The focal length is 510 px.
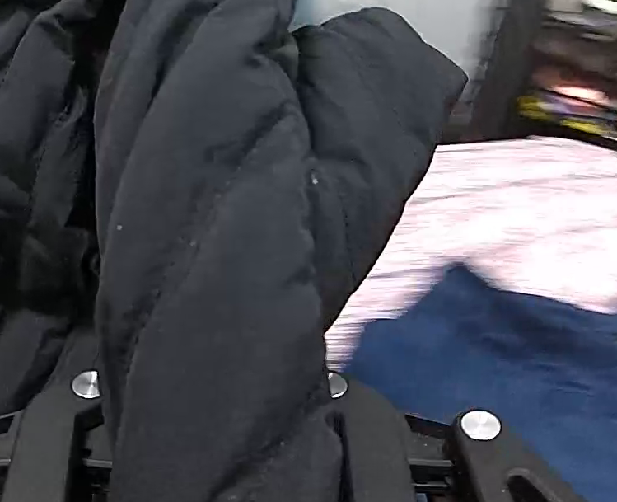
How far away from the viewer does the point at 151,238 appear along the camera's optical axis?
0.244 ft

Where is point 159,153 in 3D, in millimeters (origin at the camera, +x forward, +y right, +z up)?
(77, -23, 15)

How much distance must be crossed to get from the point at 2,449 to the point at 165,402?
3.1 cm

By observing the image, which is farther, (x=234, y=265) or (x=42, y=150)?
(x=42, y=150)

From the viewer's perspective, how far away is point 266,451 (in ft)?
0.225

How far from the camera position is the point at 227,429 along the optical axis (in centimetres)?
6.6

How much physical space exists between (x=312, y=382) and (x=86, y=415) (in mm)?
38

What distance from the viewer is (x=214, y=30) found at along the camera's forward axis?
0.270 ft

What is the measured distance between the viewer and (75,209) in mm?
131

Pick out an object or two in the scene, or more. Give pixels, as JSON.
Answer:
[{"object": "dark blue blanket", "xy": [602, 447]}]

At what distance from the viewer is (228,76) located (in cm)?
8.0

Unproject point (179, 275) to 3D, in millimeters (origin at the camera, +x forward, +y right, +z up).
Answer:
(73, -19, -4)

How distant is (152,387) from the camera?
0.223ft

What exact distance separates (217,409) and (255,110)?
47 millimetres

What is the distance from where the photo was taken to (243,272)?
0.240 feet
